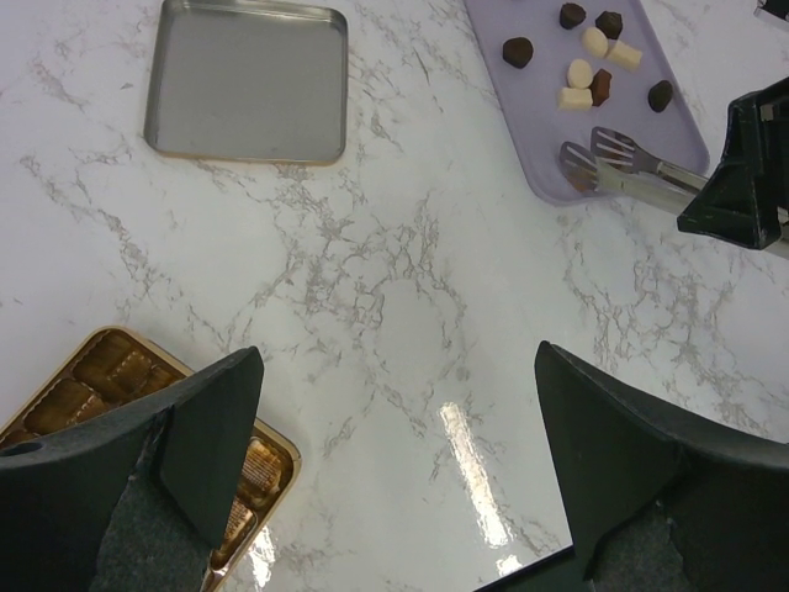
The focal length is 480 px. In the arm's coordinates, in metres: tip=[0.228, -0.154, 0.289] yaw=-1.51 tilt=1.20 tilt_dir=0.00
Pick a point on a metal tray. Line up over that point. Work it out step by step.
Metal tray: at (250, 73)
Going straight down, the gripper lands at: (350, 420)
Gap right in the image ≈ -0.112 m
Gap up in the image ≈ 0.338 m
Image right, in the arm's axes = (cos(yaw), sin(yaw)) = (cos(-1.51), sin(-1.51)) = (0.061, -0.998)
Image up, in the arm's axes = (-sin(yaw), cos(yaw)) = (0.998, 0.061)
Move = gap right * image right + gap up * image up = -0.112 * (0.061, -0.998) + 0.338 * (0.998, 0.061) = (0.330, 0.132) m
Goal = tip + move = (0.228, -0.154) + (0.330, 0.132) = (0.558, -0.022) m
Length of the move = sqrt(0.330^2 + 0.132^2) = 0.355 m
Lined up already (within 0.02 m)? 0.355 >= 0.02, so no
